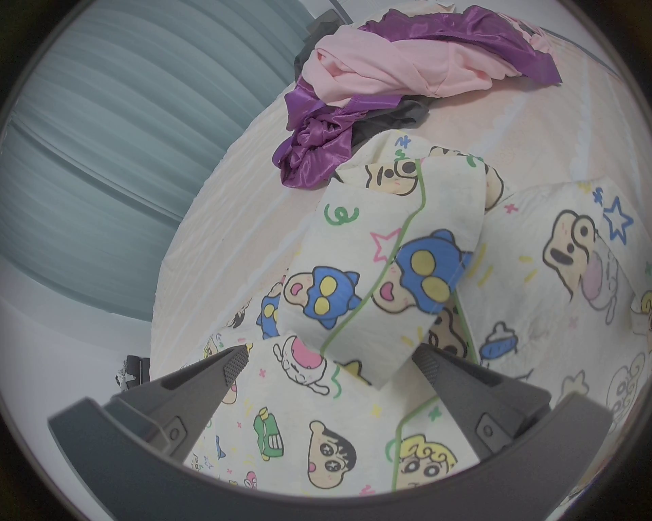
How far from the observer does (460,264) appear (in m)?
0.071

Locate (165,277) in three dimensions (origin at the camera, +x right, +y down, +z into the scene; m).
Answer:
(-0.764, 0.080, 0.659)

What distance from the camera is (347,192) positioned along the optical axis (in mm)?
113

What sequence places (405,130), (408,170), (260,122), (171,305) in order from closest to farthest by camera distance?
(408,170)
(405,130)
(171,305)
(260,122)

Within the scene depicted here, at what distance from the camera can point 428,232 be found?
8.3 cm

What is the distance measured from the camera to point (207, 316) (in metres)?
0.237

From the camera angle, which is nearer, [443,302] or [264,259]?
[443,302]

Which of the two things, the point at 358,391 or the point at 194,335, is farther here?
the point at 194,335

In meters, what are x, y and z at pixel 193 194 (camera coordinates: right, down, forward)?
(-0.977, -0.486, 1.064)

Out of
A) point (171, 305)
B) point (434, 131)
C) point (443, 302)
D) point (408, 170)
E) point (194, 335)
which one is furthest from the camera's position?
point (171, 305)

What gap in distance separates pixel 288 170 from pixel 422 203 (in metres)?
0.170

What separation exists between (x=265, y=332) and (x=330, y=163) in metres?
0.159

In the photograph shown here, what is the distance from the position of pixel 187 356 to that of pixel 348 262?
0.354m

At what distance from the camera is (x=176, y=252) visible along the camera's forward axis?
0.632 meters

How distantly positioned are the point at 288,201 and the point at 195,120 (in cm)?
125.0

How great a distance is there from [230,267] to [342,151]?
0.692ft

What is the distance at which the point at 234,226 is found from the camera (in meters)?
0.282

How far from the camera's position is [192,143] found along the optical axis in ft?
2.755

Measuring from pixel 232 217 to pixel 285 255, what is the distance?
207mm

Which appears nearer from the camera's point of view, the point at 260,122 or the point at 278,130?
the point at 278,130

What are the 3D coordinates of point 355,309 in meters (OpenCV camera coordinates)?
(0.017, 0.028, 0.096)

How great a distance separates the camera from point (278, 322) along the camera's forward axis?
12.6 cm

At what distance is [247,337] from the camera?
0.480 ft
